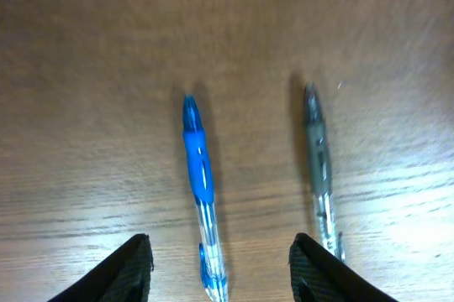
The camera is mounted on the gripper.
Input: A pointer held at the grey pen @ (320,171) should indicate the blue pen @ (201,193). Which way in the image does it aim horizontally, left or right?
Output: left
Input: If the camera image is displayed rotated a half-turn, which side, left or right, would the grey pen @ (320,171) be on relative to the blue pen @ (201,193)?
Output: left
